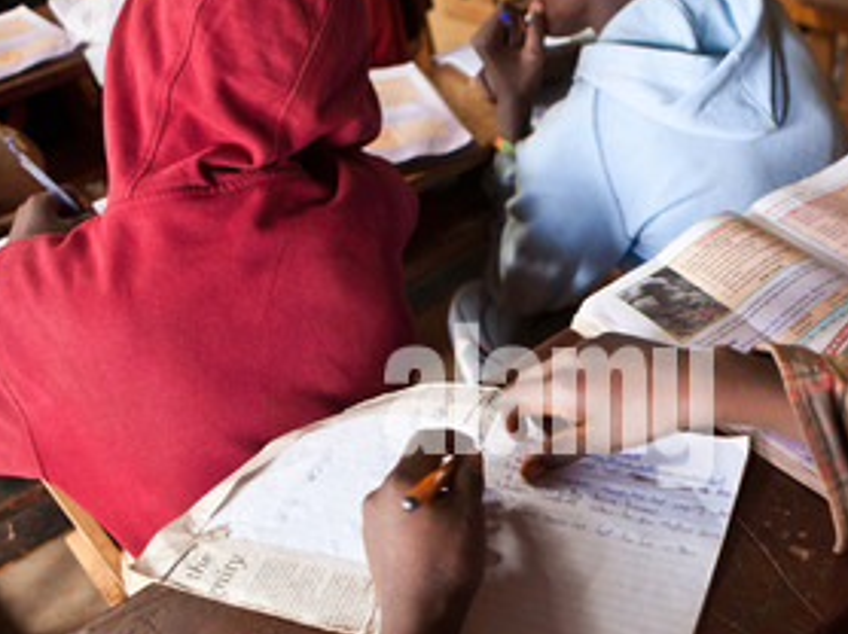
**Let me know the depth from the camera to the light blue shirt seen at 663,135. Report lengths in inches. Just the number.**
34.0

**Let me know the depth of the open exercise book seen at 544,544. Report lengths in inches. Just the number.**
21.6

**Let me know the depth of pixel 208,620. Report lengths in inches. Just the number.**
20.8

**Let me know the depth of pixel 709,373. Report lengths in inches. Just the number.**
23.3

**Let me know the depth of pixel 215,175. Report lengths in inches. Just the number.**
25.9

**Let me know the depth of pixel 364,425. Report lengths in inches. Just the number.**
25.1

